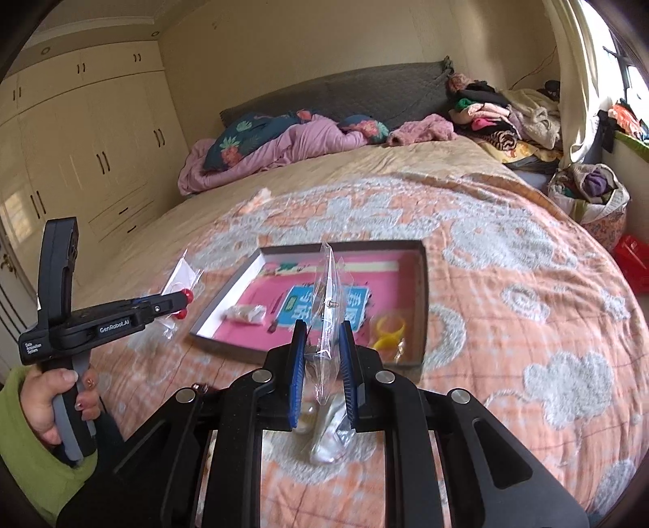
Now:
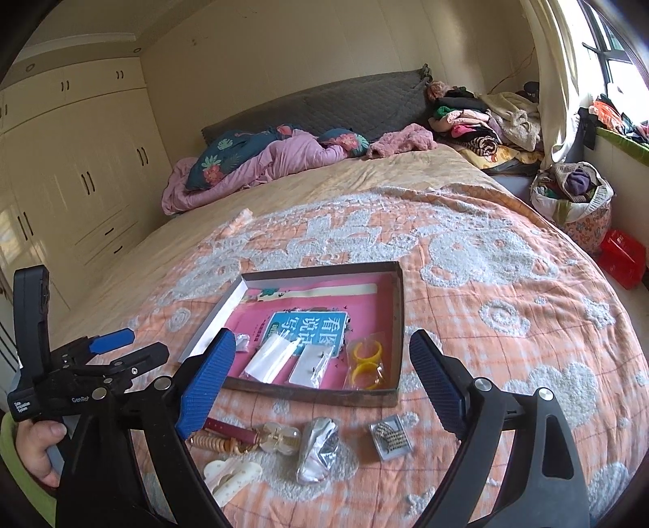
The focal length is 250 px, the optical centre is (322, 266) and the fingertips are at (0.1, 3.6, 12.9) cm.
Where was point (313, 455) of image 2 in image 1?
[330, 433]
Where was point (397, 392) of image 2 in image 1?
[421, 367]
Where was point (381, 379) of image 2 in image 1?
[402, 355]
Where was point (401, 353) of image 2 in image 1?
[425, 329]
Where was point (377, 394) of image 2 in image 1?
[401, 368]
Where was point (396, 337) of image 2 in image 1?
[419, 314]
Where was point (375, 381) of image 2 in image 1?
[395, 357]
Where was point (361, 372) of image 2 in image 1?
[381, 347]
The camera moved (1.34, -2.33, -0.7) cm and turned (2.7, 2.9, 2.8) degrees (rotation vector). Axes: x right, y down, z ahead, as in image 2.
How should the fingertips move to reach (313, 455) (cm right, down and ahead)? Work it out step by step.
In image 1: (330, 433)
Lens distortion: too large to triangulate
Estimated depth ≈ 18.6 cm
Right of the camera ≈ -0.8 cm
Down from the camera ≈ 17.8 cm
Offset = (right, down, depth) - fingertips = (-0.8, 17.8, 18.6) - (0.1, 3.6, 12.9) = (-0.9, 14.2, 5.7) cm
Between the fingers? no
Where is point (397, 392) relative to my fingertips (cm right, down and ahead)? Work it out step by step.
In image 1: (421, 367)
Lens distortion: too large to triangulate
Estimated depth ≈ 20.8 cm
Right of the camera ≈ 7.1 cm
Down from the camera ≈ 11.9 cm
Offset = (right, down, depth) - fingertips = (7.1, 11.9, 20.8) - (0.1, 3.6, 12.9) = (7.0, 8.3, 7.9) cm
Between the fingers? no
